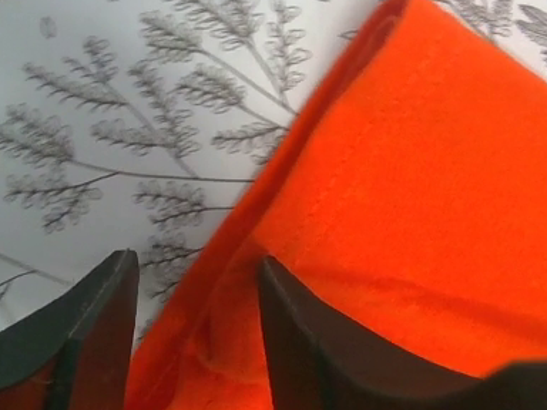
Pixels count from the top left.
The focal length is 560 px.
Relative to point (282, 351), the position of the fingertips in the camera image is higher.
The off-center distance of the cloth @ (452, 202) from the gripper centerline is 7 centimeters right.
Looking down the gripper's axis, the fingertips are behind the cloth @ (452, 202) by 1 centimeter.
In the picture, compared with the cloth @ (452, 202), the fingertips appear lower.
